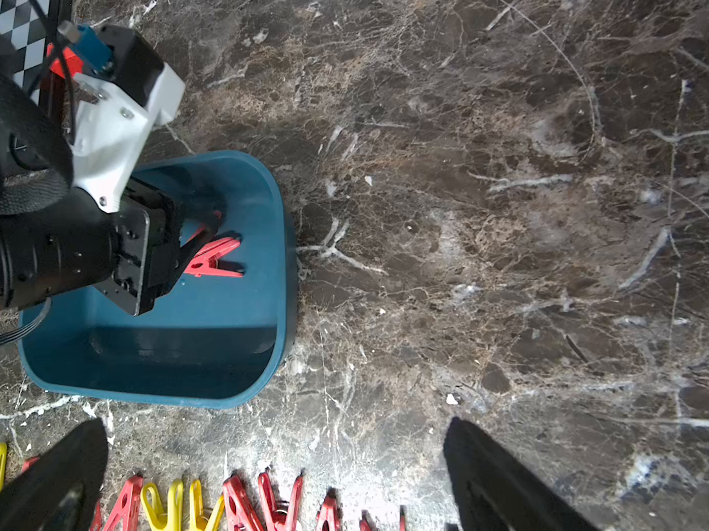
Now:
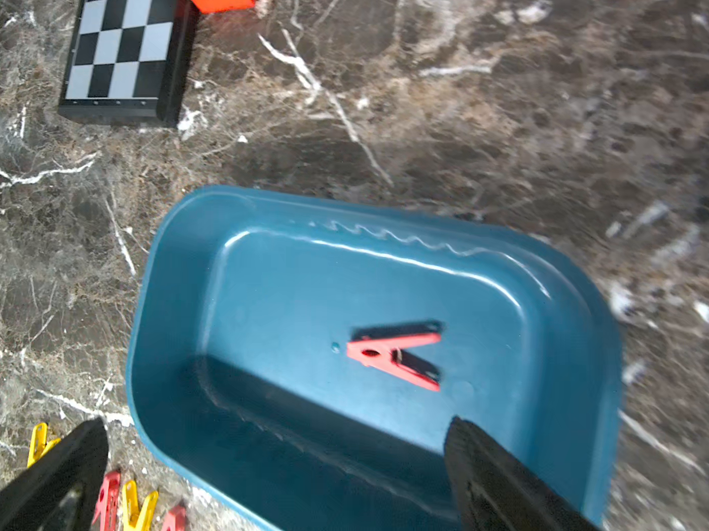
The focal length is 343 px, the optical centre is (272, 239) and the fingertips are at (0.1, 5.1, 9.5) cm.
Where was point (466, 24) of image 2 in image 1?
[227, 51]
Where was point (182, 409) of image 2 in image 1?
[75, 365]
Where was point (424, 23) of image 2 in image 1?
[205, 56]
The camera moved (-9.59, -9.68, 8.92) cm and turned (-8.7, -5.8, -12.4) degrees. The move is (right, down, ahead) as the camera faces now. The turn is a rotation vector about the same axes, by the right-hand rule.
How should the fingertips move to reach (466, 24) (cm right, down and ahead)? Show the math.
Match in image 1: (227, 51)
Lens distortion: small
Without the rotation = (227, 51) rotated by (8.7, 5.8, 12.4) degrees = (310, -25)
Shift in x = 310 - 466 = -156 px
Pixels from centre = 310 - 272 = 38 px
Depth = (focal length · move right - pixels from centre · move ahead) / shift = (343 · (-9.59) - 38 · 8.92) / (-156) = (-3289.37 - 338.96) / (-156) = -3628.33 / (-156) = 23.3 cm
Right of the camera ≈ 13.2 cm
Down from the camera ≈ -13.7 cm
Offset = (right, down, depth) - fingertips = (13.2, -13.7, 23.3) - (0.1, 5.1, 9.5) = (13.1, -18.8, 13.8) cm
Between the fingers? no
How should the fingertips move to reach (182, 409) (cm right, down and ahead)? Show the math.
Match in image 1: (75, 365)
Lens distortion: small
Without the rotation = (75, 365) rotated by (8.7, 5.8, 12.4) degrees = (109, 267)
Shift in y = 267 - 409 = -142 px
Pixels from centre = 267 - 239 = 28 px
Depth = (focal length · move down - pixels from centre · move ahead) / shift = (343 · (-9.68) - 28 · 8.92) / (-142) = (-3320.24 - 249.76) / (-142) = -3570 / (-142) = 25.1 cm
Right of the camera ≈ -6.6 cm
Down from the camera ≈ 11.7 cm
Offset = (right, down, depth) - fingertips = (-6.6, 11.7, 25.1) - (0.1, 5.1, 9.5) = (-6.7, 6.6, 15.6) cm
Between the fingers? no
